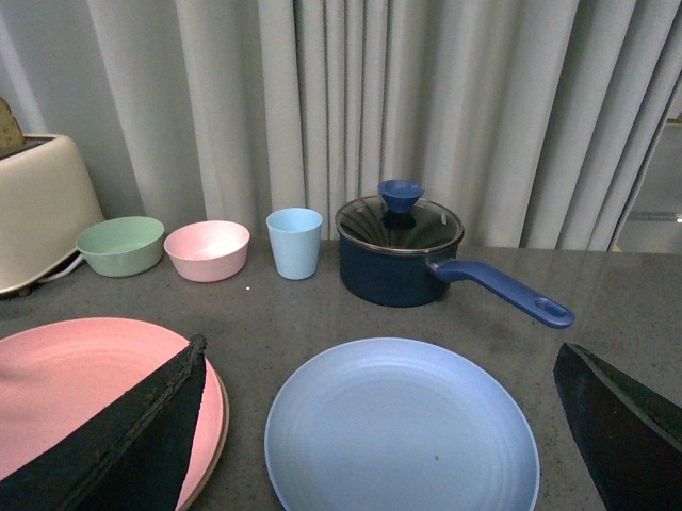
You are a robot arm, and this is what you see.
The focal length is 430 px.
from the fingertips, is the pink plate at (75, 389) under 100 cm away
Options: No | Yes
Yes
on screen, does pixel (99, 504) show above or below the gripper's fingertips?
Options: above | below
below
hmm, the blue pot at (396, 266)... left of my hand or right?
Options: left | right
right
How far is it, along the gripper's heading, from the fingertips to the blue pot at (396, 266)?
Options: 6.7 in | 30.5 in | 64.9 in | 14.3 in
14.3 in
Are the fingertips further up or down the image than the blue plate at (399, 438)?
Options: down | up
up
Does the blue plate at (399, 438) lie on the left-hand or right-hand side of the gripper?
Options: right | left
right
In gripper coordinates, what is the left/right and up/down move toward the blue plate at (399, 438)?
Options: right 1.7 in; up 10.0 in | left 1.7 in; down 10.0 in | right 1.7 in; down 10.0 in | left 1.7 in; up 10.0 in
right 1.7 in; down 10.0 in
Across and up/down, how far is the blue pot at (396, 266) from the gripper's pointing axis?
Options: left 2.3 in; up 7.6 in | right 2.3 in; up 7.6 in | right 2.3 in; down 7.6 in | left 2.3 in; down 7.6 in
right 2.3 in; down 7.6 in
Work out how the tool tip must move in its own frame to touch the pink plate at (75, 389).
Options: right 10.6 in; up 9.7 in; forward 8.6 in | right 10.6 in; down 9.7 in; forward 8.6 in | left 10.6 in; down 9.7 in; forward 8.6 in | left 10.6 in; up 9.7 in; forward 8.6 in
left 10.6 in; down 9.7 in; forward 8.6 in
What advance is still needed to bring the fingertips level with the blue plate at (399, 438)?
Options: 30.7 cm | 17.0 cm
17.0 cm
